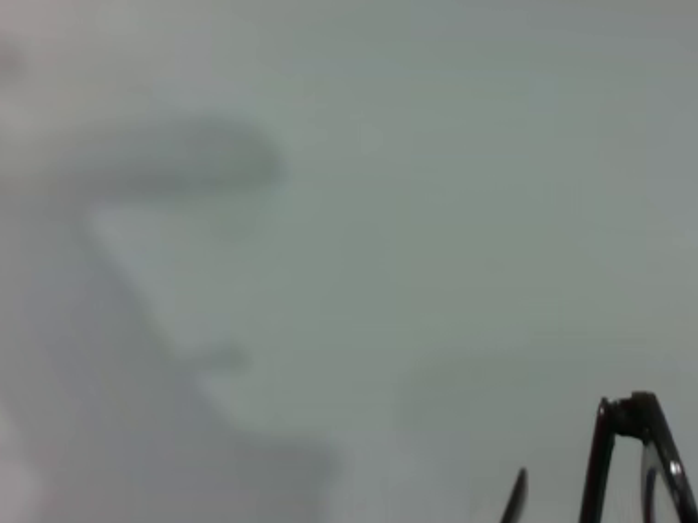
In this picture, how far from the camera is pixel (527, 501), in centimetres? Looks like 33.2 cm.
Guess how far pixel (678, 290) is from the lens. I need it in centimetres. Estimated at 41.4 cm.
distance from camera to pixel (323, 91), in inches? It's roughly 18.9 in from the lens.
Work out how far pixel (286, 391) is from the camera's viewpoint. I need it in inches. Looks like 13.8 in.
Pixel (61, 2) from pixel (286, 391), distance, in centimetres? About 23.8 cm, straight-line.
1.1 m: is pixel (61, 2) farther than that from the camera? No.
